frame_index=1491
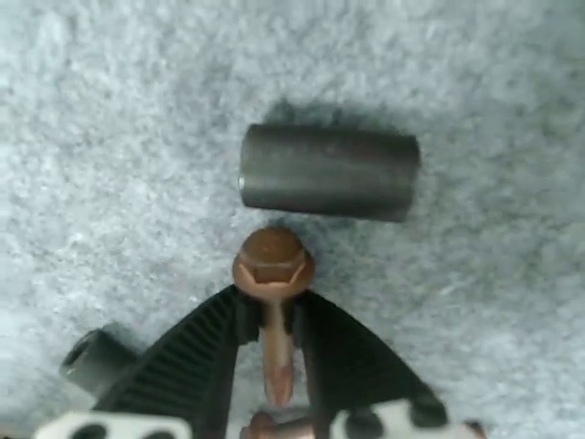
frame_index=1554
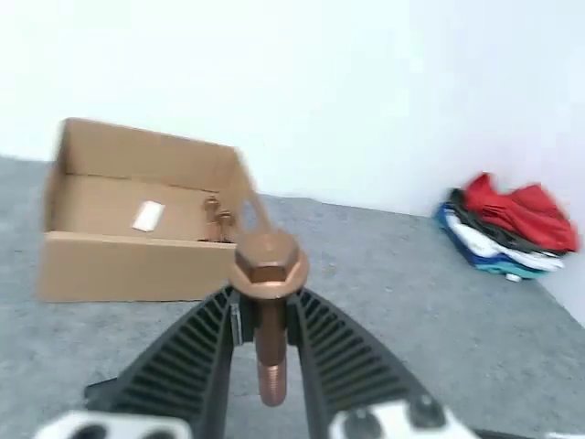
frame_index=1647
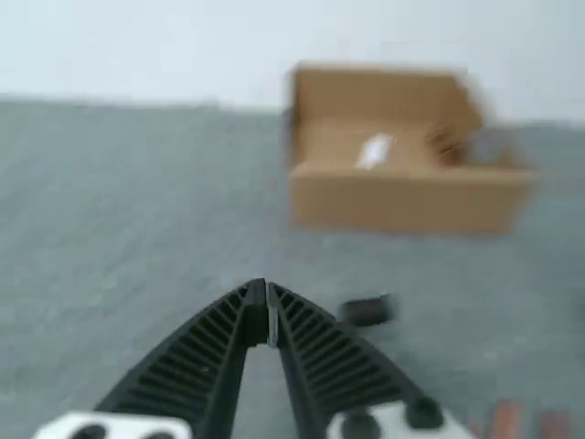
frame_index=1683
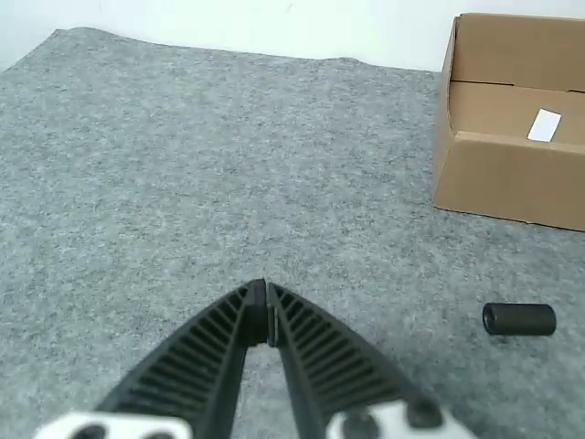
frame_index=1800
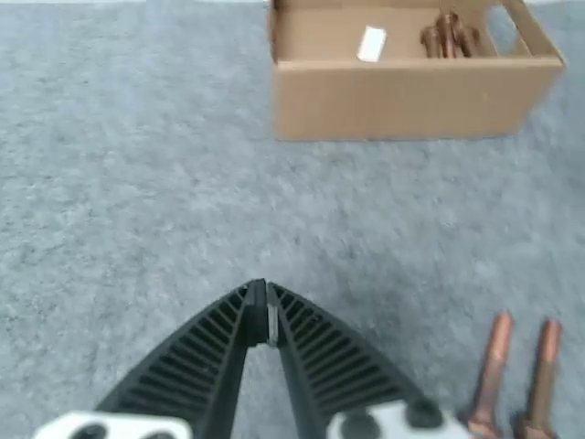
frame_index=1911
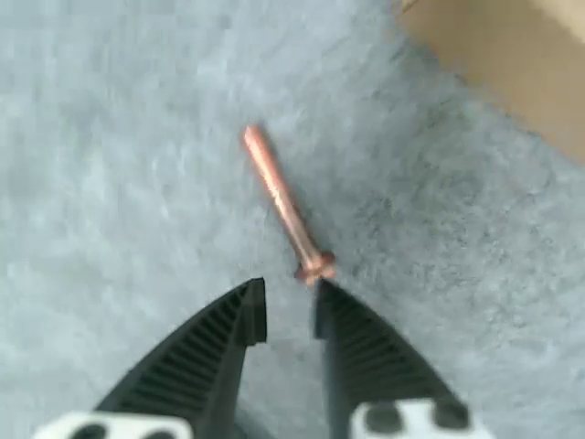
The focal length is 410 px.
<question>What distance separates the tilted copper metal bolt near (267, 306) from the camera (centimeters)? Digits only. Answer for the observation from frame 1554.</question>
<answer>11.8</answer>
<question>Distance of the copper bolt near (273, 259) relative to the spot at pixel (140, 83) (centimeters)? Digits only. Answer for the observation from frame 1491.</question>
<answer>5.1</answer>
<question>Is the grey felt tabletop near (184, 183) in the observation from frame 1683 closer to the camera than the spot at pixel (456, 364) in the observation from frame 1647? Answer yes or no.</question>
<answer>No.</answer>
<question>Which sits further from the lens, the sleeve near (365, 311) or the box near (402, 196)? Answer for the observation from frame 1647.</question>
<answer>box</answer>
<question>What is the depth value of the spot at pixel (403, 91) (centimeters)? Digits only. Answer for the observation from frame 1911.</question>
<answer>18.8</answer>
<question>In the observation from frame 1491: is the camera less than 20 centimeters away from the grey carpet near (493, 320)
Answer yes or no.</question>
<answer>Yes.</answer>
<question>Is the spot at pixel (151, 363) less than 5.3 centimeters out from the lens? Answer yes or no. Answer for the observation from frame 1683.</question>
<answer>No.</answer>
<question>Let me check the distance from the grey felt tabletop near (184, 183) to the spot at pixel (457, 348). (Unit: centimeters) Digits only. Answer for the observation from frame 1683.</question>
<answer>23.3</answer>
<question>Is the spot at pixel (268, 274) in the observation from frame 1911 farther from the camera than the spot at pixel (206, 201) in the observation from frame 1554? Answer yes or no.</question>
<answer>No.</answer>
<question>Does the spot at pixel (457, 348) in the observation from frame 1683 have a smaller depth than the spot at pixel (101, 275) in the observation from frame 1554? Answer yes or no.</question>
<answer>Yes.</answer>
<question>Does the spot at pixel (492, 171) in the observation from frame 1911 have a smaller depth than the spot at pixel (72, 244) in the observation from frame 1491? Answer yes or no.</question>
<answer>No.</answer>
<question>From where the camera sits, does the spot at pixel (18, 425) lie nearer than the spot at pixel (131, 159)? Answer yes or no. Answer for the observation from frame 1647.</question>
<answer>Yes.</answer>
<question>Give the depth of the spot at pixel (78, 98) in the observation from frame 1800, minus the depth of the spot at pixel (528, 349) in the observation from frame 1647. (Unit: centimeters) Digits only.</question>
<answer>5.6</answer>
